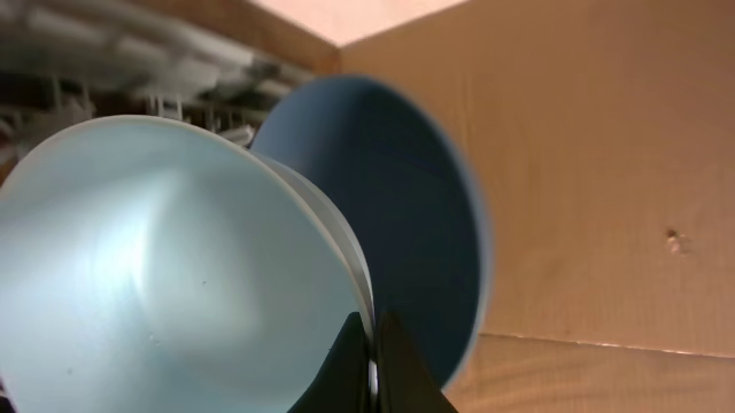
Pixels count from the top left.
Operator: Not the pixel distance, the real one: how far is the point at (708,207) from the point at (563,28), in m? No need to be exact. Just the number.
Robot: 0.23
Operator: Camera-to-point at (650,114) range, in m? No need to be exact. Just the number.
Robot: 0.36
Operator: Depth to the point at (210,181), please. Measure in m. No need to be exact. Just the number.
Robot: 0.12
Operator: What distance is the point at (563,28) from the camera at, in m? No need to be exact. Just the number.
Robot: 0.40
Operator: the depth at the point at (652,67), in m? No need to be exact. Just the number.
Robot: 0.36
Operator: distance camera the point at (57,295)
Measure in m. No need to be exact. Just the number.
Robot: 0.12
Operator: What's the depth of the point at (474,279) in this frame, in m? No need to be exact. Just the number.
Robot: 0.17
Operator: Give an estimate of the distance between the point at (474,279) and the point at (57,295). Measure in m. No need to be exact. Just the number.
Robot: 0.16
